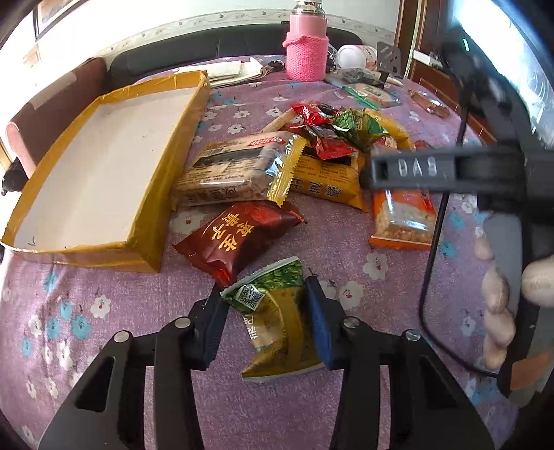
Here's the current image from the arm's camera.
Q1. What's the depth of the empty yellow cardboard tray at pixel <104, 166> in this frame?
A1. 0.200 meters

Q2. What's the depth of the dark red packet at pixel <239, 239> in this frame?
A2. 0.116 meters

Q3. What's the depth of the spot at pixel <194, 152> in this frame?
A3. 0.210 meters

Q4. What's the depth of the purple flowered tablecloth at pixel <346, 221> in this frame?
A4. 0.162 meters

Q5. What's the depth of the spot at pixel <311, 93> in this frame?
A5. 0.295 meters

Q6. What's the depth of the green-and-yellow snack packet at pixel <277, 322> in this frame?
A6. 0.091 meters

